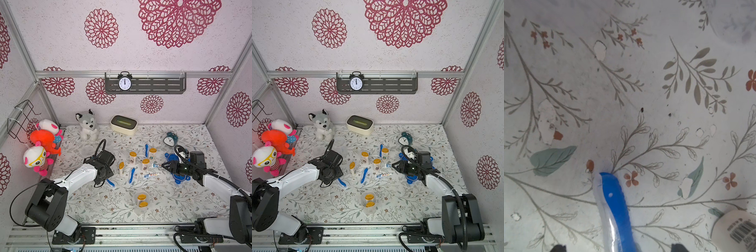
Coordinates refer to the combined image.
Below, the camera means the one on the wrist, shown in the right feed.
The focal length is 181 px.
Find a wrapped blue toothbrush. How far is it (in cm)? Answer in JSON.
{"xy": [622, 234], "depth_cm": 13.1}
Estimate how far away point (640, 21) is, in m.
0.124
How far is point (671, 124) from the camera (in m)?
0.137
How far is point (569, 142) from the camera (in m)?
0.127
